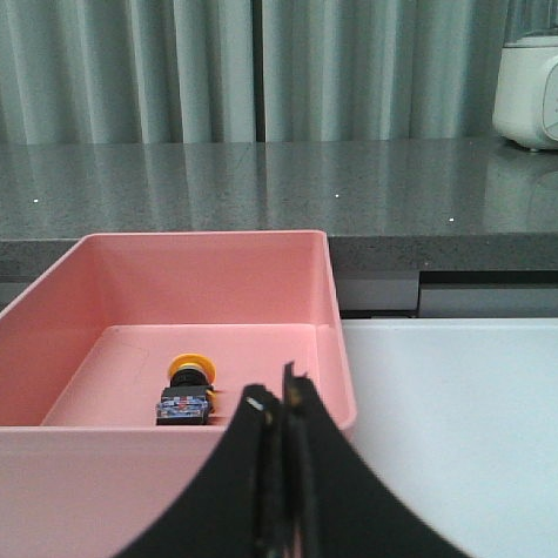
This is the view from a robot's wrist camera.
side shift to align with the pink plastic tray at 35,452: Left by 12 centimeters.
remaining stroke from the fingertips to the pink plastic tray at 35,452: 14 centimeters.
